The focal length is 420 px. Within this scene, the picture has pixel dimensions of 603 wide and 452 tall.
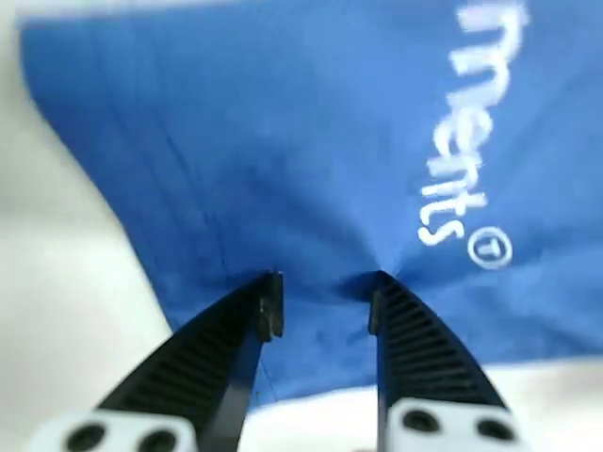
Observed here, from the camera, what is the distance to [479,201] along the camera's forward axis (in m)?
0.127

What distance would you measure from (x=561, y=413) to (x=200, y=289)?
0.220m

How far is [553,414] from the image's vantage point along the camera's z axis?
0.782ft

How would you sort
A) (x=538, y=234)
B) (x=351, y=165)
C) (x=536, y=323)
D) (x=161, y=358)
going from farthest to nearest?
(x=536, y=323), (x=538, y=234), (x=351, y=165), (x=161, y=358)

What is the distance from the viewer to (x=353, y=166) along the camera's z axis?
115mm

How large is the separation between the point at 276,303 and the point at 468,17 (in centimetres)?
8.9

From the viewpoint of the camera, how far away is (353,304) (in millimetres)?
153

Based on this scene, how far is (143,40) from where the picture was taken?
89 mm

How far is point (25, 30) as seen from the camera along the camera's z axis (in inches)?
3.37

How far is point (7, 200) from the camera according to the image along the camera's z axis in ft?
0.366

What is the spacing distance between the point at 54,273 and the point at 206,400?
0.077m

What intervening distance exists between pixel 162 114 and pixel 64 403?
0.145m

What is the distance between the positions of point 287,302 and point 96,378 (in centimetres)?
8.6

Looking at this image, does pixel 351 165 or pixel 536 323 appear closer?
pixel 351 165

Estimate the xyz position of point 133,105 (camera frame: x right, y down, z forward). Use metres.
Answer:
(-0.039, -0.028, 0.098)

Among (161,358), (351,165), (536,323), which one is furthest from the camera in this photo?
(536,323)

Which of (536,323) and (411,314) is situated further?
(536,323)

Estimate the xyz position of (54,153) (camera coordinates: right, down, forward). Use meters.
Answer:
(-0.060, -0.018, 0.104)

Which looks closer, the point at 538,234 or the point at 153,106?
the point at 153,106

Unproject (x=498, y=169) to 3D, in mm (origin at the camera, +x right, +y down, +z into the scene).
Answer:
(55, -16, 120)

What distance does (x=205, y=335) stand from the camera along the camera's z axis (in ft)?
0.337

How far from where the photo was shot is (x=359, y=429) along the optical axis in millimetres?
226

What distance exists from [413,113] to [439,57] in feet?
0.046
